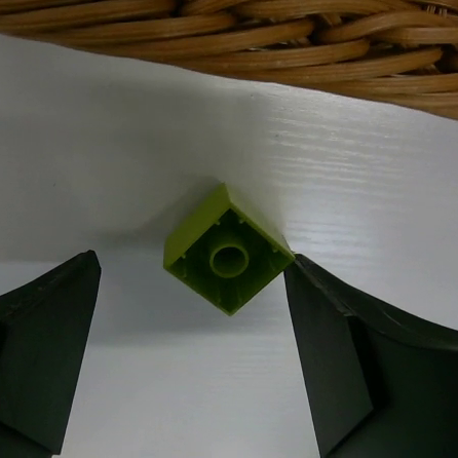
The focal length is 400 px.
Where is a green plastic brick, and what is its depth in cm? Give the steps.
Position in the image: (223, 252)
Edges: (188, 217), (260, 289)
Span in the image = √((260 − 188)² + (289 − 217)²) = 102 px
Real span ≈ 3.5 cm
Distance = focal length × real span ÷ span in the image = 400 × 3.5 ÷ 102 = 13.7 cm
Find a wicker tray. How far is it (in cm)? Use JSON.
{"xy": [433, 37], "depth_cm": 7.3}
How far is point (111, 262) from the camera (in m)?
0.154
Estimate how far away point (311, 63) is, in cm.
7.3
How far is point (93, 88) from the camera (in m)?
0.128
